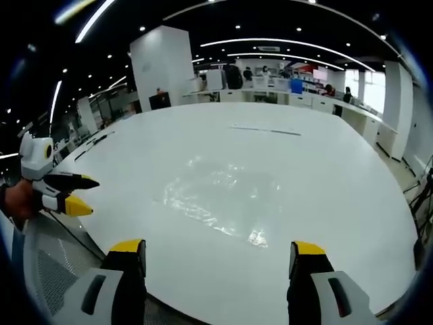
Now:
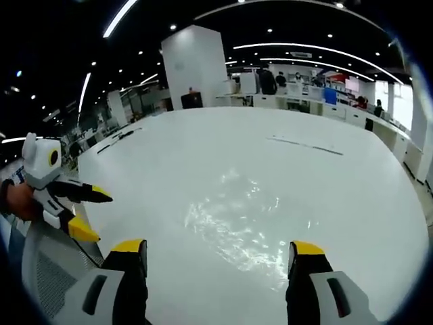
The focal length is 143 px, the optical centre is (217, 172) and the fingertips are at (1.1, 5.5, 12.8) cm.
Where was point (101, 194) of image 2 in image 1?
[89, 180]
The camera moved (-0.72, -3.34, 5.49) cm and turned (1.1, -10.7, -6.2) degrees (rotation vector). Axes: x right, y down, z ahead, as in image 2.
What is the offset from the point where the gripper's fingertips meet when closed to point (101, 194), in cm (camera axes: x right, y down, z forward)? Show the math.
Same point in image 1: (89, 180)
Lens distortion: too large to triangulate
Estimated depth ≈ 19.9 cm
Right of the camera ≈ -21.6 cm
Down from the camera ≈ 4.1 cm
Offset = (right, down, depth) − fingertips = (-21.6, 4.1, 19.9) − (1.1, 5.5, 12.8) = (-22.7, -1.4, 7.1) cm
Would the fingertips close on that exact spot? no
